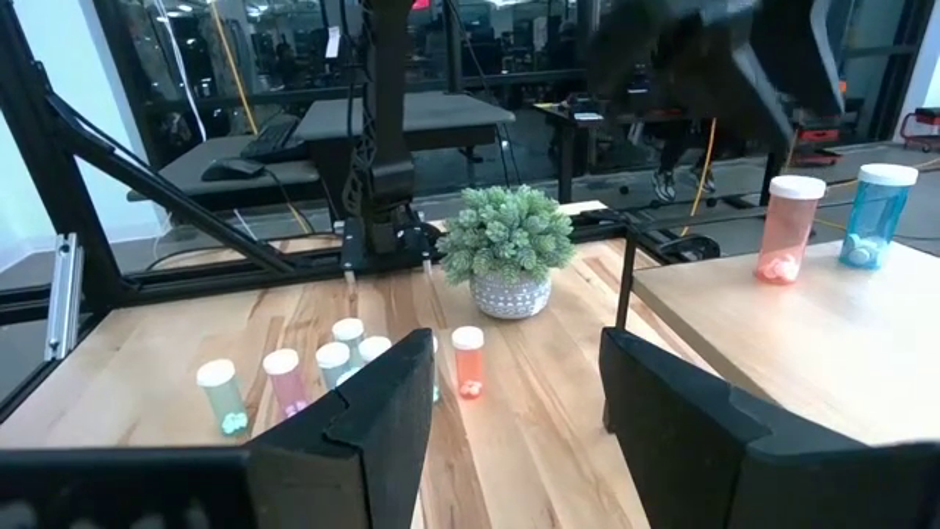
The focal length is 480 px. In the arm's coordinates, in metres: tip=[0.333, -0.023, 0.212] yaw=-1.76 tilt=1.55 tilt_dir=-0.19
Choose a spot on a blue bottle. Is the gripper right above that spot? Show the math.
Blue bottle: at (886, 181)
Spot straight below the gripper: below the image
Offset right in the image ≈ 0.236 m
Offset up in the image ≈ 0.192 m
Image right, in the arm's axes = (cos(yaw), sin(yaw)) = (cos(-1.76), sin(-1.76)) = (-0.188, -0.982)
Image up, in the arm's axes = (-sin(yaw), cos(yaw)) = (0.982, -0.188)
Move = offset right · image right + offset up · image up = 0.236 · (-0.188, -0.982) + 0.192 · (0.982, -0.188) = (0.144, -0.268) m
Target = tip + move = (0.333, -0.023) + (0.144, -0.268) = (0.477, -0.291) m
Distance to move = √(0.144² + (-0.268)²) = 0.304 m
Lined up (within 0.02 m)? 0.304 ≥ 0.02, so no
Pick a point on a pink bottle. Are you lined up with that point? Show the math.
Pink bottle: at (798, 191)
Spot straight below the gripper: below the image
Offset right in the image ≈ 0.168 m
Offset up in the image ≈ 0.169 m
Image right, in the arm's axes = (cos(yaw), sin(yaw)) = (cos(-1.76), sin(-1.76)) = (-0.188, -0.982)
Image up, in the arm's axes = (-sin(yaw), cos(yaw)) = (0.982, -0.188)
Move = offset right · image right + offset up · image up = 0.168 · (-0.188, -0.982) + 0.169 · (0.982, -0.188) = (0.134, -0.197) m
Target = tip + move = (0.333, -0.023) + (0.134, -0.197) = (0.467, -0.220) m
Distance to move = √(0.134² + (-0.197)²) = 0.238 m
Lined up (within 0.02 m)? 0.238 ≥ 0.02, so no
